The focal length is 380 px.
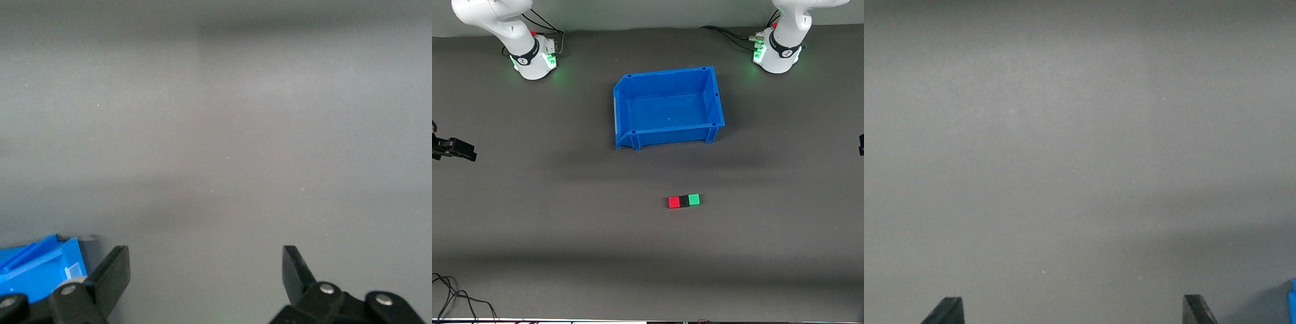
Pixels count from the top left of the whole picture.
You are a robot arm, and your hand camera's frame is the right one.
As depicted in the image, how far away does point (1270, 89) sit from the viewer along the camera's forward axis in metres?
0.559

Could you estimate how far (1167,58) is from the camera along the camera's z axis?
0.567 meters

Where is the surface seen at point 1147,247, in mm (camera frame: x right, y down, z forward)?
(110, 140, 601)

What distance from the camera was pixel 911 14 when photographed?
59.3 centimetres

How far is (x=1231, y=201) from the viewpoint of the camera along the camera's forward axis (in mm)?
581

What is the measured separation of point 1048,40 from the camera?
579mm

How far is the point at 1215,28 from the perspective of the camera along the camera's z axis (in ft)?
1.826

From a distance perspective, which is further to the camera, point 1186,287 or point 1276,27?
point 1186,287

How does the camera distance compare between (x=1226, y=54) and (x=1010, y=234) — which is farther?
(x=1010, y=234)

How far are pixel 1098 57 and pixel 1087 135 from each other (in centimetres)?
12.0

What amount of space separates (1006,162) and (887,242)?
24.9cm

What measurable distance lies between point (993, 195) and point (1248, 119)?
0.421 m

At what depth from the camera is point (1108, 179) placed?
595 millimetres

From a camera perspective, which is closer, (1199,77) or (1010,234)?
(1199,77)

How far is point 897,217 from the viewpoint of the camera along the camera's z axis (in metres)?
0.631

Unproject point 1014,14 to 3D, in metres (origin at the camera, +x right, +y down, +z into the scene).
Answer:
(-0.098, -0.223, 0.579)

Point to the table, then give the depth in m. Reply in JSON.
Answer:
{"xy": [1072, 322], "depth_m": 0.626}

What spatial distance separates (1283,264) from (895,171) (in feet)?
2.140
